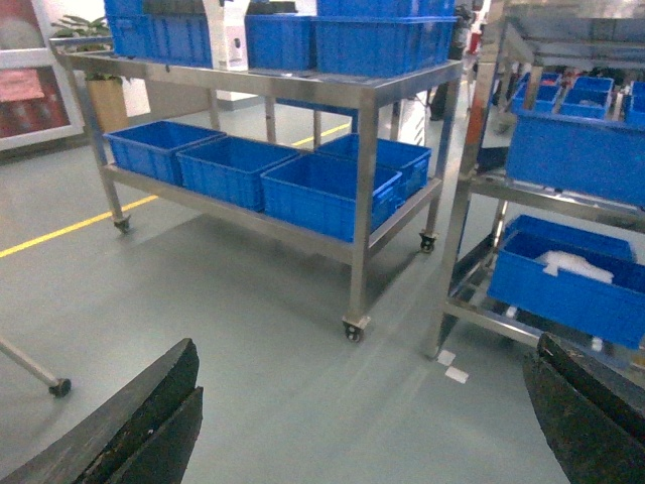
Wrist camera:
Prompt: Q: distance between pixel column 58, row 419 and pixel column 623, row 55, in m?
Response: 1.950 metres

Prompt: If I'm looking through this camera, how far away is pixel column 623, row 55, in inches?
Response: 44.7 inches

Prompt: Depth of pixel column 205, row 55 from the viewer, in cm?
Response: 148.7 centimetres

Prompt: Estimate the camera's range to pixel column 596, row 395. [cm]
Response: 8.1 centimetres

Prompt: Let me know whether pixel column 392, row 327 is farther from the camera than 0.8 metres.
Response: yes

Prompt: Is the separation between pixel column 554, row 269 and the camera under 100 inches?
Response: yes

